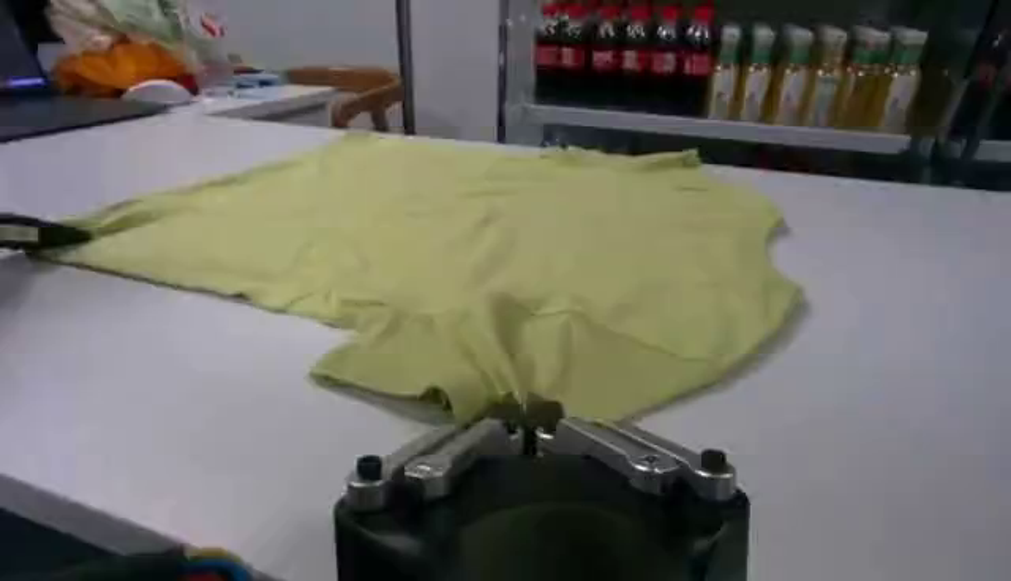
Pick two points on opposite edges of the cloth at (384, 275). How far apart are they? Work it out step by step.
Real size ≈ 49.1 cm
Endpoints: (55, 258), (798, 297)
Size in the image = √((798 − 55)² + (297 − 258)²) = 744 px
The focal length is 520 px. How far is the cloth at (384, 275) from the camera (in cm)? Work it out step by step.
Distance = focal length × real size ÷ size in the image = 520 × 49.1 ÷ 744 = 34.3 cm
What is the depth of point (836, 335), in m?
0.291
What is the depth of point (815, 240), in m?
0.415
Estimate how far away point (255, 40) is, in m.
2.220
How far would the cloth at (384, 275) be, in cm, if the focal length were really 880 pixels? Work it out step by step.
Distance = focal length × real size ÷ size in the image = 880 × 49.1 ÷ 744 = 58.1 cm
